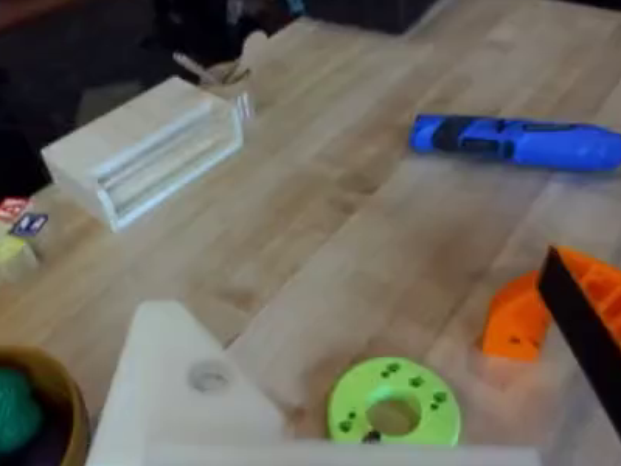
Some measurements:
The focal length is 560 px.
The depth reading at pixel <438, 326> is 47.1 cm.
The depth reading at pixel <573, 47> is 78.4 cm.
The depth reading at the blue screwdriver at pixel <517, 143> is 58.6 cm.
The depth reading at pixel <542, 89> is 71.5 cm.
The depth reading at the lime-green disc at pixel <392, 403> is 41.5 cm.
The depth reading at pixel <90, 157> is 58.3 cm.
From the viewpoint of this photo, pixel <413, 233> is 55.1 cm away.
